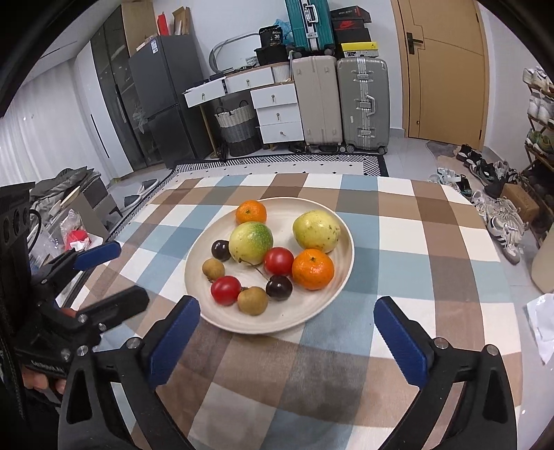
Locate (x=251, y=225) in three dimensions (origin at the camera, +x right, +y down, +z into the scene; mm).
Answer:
(-45, -19, 268)

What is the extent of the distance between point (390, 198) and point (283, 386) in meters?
0.346

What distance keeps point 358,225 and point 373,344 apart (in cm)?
18.7

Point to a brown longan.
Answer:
[213, 269]

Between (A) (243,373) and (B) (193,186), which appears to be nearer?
(A) (243,373)

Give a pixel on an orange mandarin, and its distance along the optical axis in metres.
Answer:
(313, 269), 0.230 metres

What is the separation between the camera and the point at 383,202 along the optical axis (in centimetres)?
35.2

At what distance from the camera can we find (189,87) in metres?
1.705

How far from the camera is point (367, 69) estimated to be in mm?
1176

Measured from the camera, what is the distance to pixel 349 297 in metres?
0.238

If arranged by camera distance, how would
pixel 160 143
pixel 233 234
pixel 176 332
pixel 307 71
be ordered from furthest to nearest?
1. pixel 160 143
2. pixel 307 71
3. pixel 233 234
4. pixel 176 332

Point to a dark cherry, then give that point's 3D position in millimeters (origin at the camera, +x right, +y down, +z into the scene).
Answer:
[279, 287], at (-9, 54, 234)

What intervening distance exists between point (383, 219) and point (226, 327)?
10.97 inches

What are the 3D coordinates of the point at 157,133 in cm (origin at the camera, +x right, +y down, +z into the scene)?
(-155.6, -127.6, 197.8)

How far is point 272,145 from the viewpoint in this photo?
2081 mm

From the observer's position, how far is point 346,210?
352 millimetres

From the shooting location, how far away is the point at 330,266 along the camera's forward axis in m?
0.235

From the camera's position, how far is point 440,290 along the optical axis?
213 mm

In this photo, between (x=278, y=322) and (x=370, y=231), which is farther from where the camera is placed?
(x=370, y=231)

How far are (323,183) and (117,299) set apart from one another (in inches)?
15.93

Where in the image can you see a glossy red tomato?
(226, 290)

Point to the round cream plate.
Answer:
[341,277]
